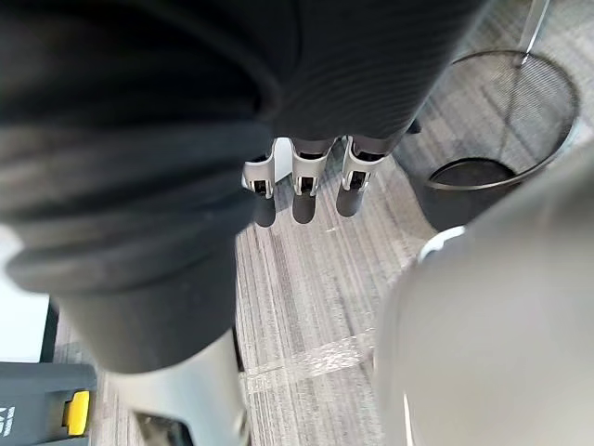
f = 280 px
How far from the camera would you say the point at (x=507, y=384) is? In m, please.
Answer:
approximately 0.122 m
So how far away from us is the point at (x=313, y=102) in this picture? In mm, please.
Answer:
approximately 68 mm
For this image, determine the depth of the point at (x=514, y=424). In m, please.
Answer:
approximately 0.118 m
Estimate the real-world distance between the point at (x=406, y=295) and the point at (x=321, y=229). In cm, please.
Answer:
approximately 55.5 cm
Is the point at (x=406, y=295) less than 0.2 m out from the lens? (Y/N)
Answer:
Y
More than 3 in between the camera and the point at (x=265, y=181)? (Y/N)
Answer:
Y
